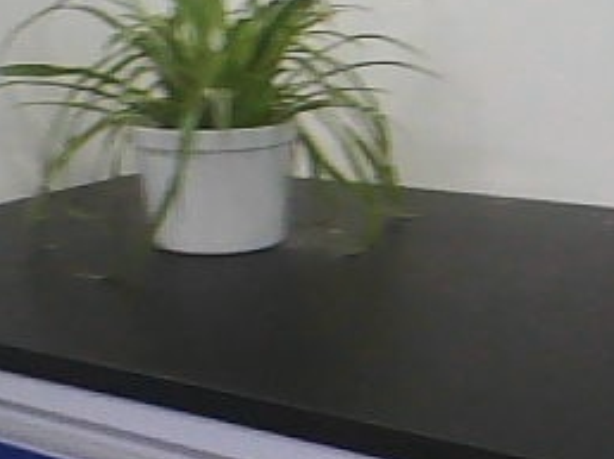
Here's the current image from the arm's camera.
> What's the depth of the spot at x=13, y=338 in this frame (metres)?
0.956
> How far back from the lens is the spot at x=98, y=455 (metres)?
0.934
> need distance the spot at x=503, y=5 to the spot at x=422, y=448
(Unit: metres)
0.822
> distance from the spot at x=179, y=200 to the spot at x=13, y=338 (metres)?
0.274
